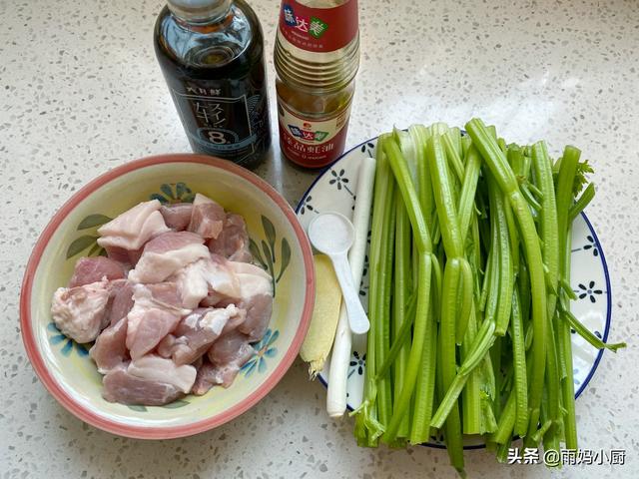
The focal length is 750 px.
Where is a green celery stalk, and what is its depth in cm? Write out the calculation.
Pixel: (529, 250)
Edge pixels: (481, 122), (535, 427)
Span in the image = sqrt((535 - 481)**2 + (427 - 122)**2) = 310 px
Physical span ~ 21.4 cm
Distance = focal length * physical span / span in the image = 750 * 21.4 / 310 = 51.8 cm
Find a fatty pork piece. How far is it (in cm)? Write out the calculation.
Pixel: (148, 381)
Edge pixels: (104, 386), (195, 376)
Span in the image = sqrt((195 - 104)**2 + (386 - 376)**2) = 92 px
Physical span ~ 6.0 cm
Distance = focal length * physical span / span in the image = 750 * 6.0 / 92 = 48.9 cm
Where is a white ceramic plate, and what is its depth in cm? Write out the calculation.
Pixel: (583, 276)
Edge pixels: (296, 211), (607, 324)
Span in the image = sqrt((607 - 296)**2 + (324 - 211)**2) = 331 px
Physical span ~ 24.8 cm
Distance = focal length * physical span / span in the image = 750 * 24.8 / 331 = 56.2 cm
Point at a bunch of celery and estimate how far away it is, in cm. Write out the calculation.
Pixel: (470, 292)
Edge pixels: (461, 472), (476, 119)
Span in the image = sqrt((476 - 461)**2 + (472 - 119)**2) = 353 px
Physical span ~ 24.6 cm
Distance = focal length * physical span / span in the image = 750 * 24.6 / 353 = 52.3 cm
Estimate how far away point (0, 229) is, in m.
0.578
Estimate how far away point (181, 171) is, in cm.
52.9
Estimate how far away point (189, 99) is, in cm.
49.5
